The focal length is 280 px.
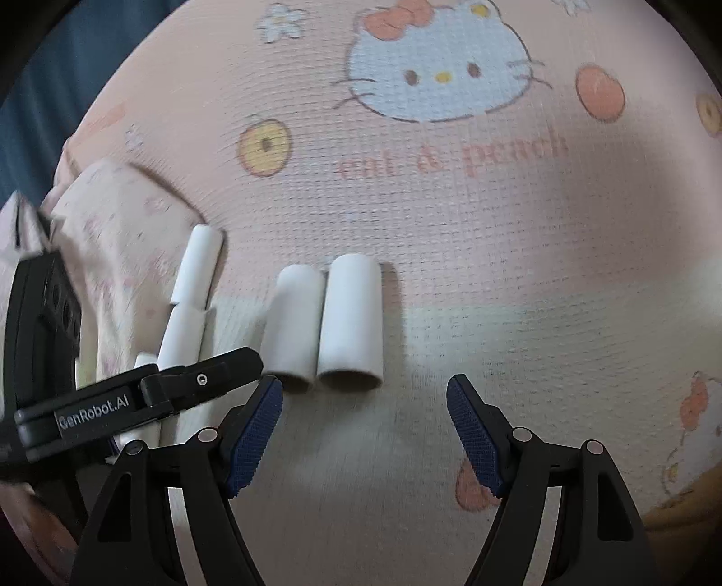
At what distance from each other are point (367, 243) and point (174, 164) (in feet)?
0.819

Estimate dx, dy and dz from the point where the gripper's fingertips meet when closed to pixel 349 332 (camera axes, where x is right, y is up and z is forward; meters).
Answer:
(-0.009, 0.020, 0.021)

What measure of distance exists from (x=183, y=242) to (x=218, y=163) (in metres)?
0.088

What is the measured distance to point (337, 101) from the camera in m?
0.174

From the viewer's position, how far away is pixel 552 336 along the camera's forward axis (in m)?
0.117

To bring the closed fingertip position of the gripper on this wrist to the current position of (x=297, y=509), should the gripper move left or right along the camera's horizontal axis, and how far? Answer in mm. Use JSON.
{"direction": "left", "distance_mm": 32}

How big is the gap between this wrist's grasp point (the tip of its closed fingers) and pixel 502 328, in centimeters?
7.5

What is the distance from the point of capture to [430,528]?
8.1 cm

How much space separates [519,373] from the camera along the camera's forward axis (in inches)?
4.43

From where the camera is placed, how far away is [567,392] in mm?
97

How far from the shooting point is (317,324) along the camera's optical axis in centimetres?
16.8

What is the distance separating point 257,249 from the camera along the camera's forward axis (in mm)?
222

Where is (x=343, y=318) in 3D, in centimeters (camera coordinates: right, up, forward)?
(-1.2, -0.9, 15.6)

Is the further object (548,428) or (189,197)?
(189,197)

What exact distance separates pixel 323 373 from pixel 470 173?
0.525ft

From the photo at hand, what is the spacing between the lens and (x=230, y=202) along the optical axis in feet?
0.750

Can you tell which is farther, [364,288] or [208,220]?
[208,220]

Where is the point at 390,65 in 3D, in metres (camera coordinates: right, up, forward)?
(0.020, 0.181, 0.154)

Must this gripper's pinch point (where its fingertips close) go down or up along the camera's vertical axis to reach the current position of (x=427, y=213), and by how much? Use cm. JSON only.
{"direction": "up", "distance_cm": 9.8}

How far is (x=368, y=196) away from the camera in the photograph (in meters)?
0.191

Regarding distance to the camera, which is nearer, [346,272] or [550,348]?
[550,348]

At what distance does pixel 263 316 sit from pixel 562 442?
0.195 m

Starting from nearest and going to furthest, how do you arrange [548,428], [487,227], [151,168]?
[548,428]
[487,227]
[151,168]

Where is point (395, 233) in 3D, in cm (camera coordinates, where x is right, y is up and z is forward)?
(2.2, 4.8, 18.8)

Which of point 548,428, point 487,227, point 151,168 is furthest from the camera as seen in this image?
point 151,168

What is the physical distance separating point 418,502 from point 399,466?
0.019 metres

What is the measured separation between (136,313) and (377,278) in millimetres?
230
